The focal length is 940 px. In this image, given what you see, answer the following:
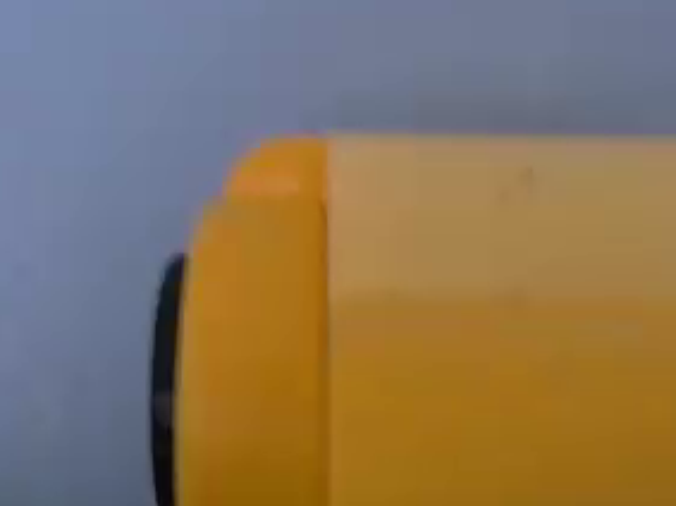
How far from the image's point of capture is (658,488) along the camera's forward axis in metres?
0.064

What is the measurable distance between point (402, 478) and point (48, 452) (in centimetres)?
5.5

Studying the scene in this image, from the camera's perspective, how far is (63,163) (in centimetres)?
10.9

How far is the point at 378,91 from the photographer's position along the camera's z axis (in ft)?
0.362

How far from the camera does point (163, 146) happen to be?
11.0 cm

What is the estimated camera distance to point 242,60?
0.111 metres

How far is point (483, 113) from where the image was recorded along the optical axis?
11.0 cm

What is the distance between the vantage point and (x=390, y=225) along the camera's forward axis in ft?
0.249

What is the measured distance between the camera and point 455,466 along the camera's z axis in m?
0.065

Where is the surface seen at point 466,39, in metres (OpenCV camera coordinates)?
(0.015, -0.026, 0.111)

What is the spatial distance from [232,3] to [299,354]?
0.056 metres

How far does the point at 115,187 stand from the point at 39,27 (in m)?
0.022

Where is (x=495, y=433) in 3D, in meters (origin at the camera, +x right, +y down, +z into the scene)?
(0.011, 0.012, 0.066)

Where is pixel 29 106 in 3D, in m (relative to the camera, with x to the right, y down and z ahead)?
(-0.036, -0.017, 0.110)

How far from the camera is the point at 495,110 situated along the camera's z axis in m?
0.110
